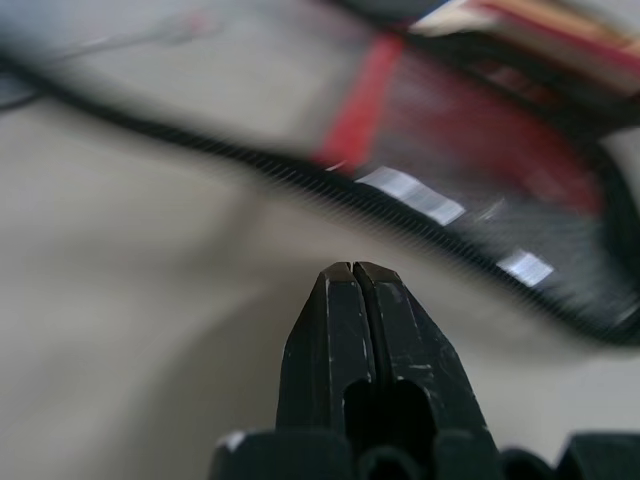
Q1. What is the direct line distance between the surface at (x=283, y=417) and the surface at (x=608, y=165) in inches? Leave out the unit.
A1. 6.2

Q2. Give me the depth of the surface at (x=388, y=340). Use inches. Leave out the unit.
A2. 2.5

Q3. how far is it the surface at (x=415, y=387) to the surface at (x=395, y=327)
Use inches. Leave out the unit.
A3. 0.4

